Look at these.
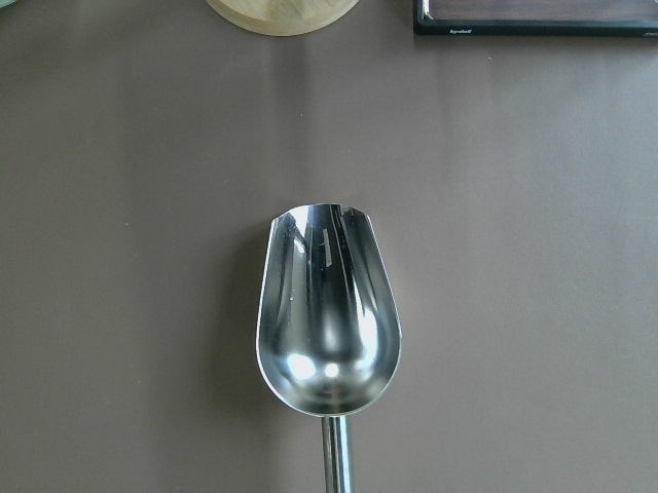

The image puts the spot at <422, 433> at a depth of 35.9cm.
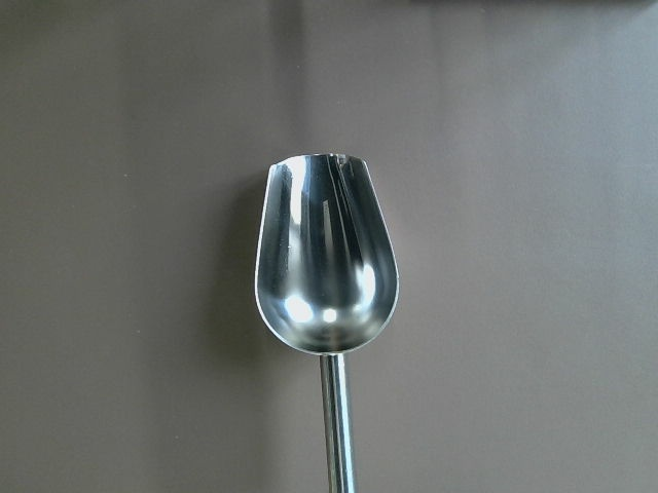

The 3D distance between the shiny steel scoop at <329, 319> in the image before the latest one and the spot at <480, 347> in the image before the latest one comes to 12.2cm.
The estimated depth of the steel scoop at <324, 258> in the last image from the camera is 32.6cm.
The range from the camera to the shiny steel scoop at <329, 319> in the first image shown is 32.3cm.
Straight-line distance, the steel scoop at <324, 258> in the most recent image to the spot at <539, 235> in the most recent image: 16.9cm.
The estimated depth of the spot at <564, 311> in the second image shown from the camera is 36.3cm.
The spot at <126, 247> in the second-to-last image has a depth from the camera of 35.8cm.
